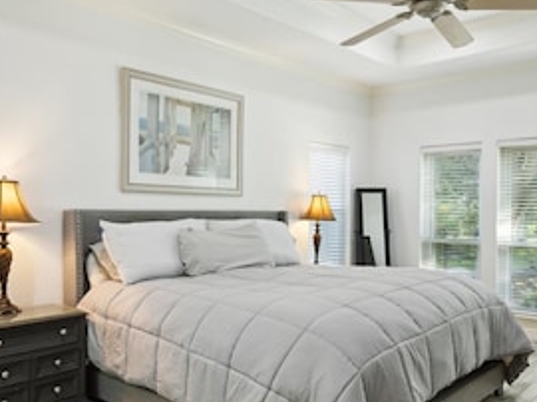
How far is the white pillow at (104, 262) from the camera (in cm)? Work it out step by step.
Edges: (96, 241), (118, 282)
Physical size ≈ 30.7 cm
Size in pixels = √((118 − 96)² + (282 − 241)²) = 47 px
Focal length ≈ 520 px
Distance = focal length × physical size ÷ size in pixels = 520 × 30.7 ÷ 47 = 339.7 cm
